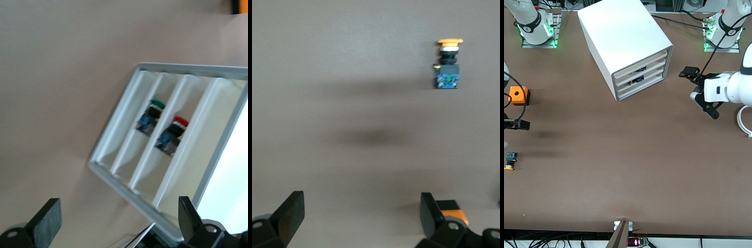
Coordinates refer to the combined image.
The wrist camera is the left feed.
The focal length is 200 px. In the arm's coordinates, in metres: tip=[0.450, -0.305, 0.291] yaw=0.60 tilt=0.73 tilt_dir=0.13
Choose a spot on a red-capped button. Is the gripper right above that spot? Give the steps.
Red-capped button: at (172, 135)
Where the gripper would land: (29, 113)
Error right in the image: about 0.206 m
Error up in the image: about -0.045 m
Image right, in the arm's axes = (cos(yaw), sin(yaw)) = (cos(0.60), sin(0.60)) = (0.825, 0.565)
Image up, in the arm's axes = (-sin(yaw), cos(yaw)) = (-0.565, 0.825)
Move = error right * image right + error up * image up = 0.206 * (0.825, 0.565) + (-0.045) * (-0.565, 0.825) = (0.195, 0.079) m
Target = tip + move = (0.450, -0.305) + (0.195, 0.079) = (0.645, -0.226) m
Distance to move = sqrt(0.195^2 + 0.079^2) = 0.210 m
Lined up (within 0.02 m)? 0.210 >= 0.02, so no
